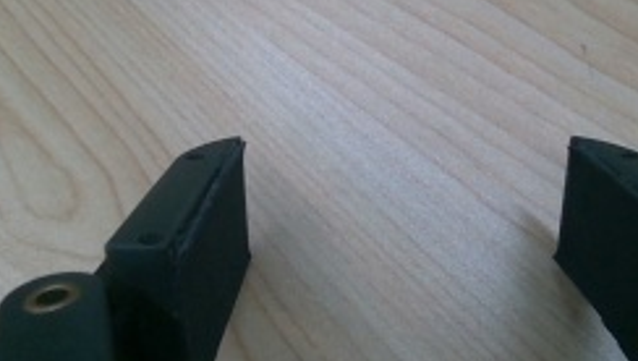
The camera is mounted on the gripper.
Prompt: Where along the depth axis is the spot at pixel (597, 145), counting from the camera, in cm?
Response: about 9.0 cm

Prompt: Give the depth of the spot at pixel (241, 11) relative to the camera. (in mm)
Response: about 158 mm

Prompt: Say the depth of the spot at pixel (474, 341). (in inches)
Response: about 4.5 in

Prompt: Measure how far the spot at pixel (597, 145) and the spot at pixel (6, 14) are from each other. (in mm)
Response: about 156 mm

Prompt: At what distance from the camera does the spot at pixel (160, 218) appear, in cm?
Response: about 7.3 cm

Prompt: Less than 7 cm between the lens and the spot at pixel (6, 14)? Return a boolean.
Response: false

